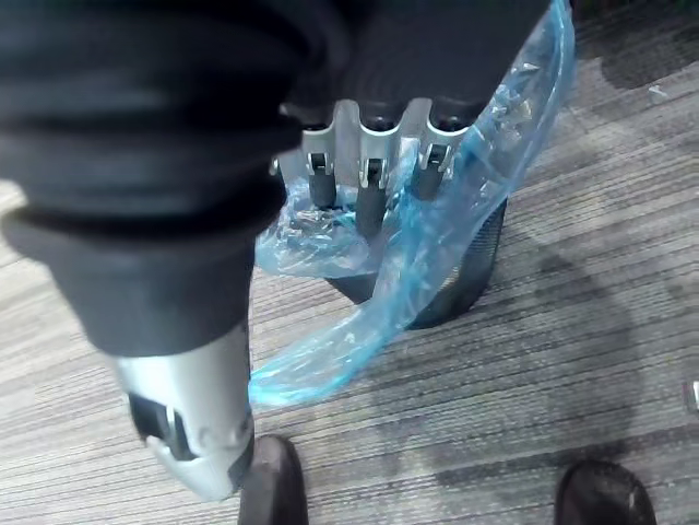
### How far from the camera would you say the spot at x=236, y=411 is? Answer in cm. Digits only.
11.1

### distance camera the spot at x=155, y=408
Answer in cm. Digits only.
9.7

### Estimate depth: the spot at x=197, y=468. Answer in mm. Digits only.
112

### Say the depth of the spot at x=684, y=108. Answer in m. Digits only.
0.395

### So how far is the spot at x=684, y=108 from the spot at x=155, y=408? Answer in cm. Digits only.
61.6

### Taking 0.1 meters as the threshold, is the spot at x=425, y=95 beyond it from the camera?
nope

